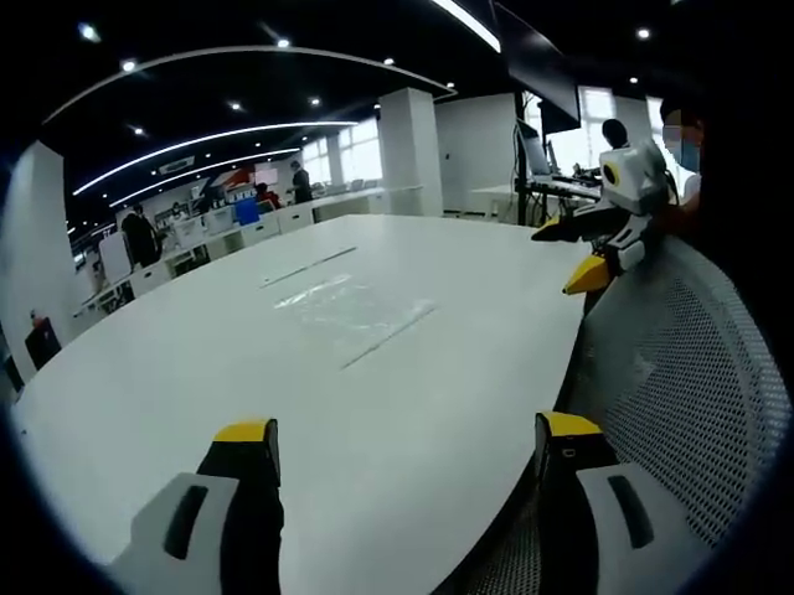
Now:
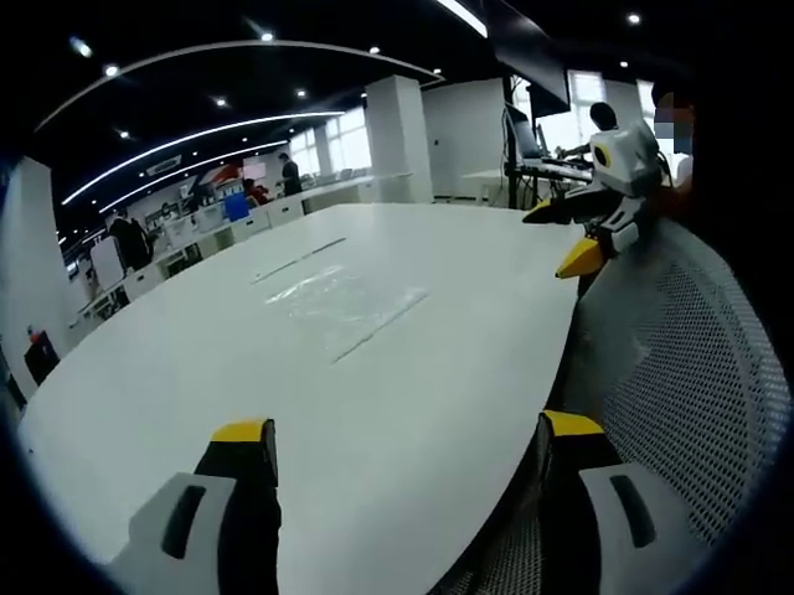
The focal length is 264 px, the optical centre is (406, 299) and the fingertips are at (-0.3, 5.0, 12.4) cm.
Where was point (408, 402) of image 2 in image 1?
[413, 411]
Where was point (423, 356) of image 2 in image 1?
[430, 367]
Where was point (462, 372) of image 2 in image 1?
[467, 385]
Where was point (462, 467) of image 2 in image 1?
[464, 477]
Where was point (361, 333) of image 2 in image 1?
[369, 342]
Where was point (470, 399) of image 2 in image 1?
[474, 412]
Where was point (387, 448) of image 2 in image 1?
[390, 455]
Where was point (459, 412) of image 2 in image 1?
[463, 423]
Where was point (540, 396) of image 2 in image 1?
[543, 409]
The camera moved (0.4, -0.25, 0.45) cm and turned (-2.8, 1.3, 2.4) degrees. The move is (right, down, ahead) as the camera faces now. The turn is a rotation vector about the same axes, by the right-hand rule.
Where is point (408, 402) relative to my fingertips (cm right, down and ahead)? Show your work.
In image 1: (413, 411)
Lens distortion: small
Without the rotation = (413, 411) rotated by (2.8, -1.3, -2.4) degrees = (411, 396)
Disparity in y = 396 − 402 = -6 px, too small to triangulate
Depth ≈ 22.5 cm
Right of the camera ≈ 0.2 cm
Down from the camera ≈ 9.2 cm
From the fingertips = (right, down, depth) − fingertips = (0.2, 9.2, 22.5) − (-0.3, 5.0, 12.4) = (0.5, 4.2, 10.1) cm
If I closed now, would that point be between the fingertips? no
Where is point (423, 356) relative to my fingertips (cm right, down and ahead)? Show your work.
In image 1: (430, 367)
Lens distortion: small
Without the rotation = (430, 367) rotated by (2.8, -1.3, -2.4) degrees = (426, 352)
Disparity in y = 352 − 356 = -4 px, too small to triangulate
Depth ≈ 27.6 cm
Right of the camera = (x − centre x) × depth ÷ focal length = (423 − 406) × 27.6 ÷ 264 = 1.8 cm
Down from the camera = (y − centre y) × depth ÷ focal length = (356 − 299) × 27.6 ÷ 264 = 6.0 cm
From the fingertips = (right, down, depth) − fingertips = (1.8, 6.0, 27.6) − (-0.3, 5.0, 12.4) = (2.1, 1.0, 15.2) cm
If I closed now, would that point be between the fingertips? no
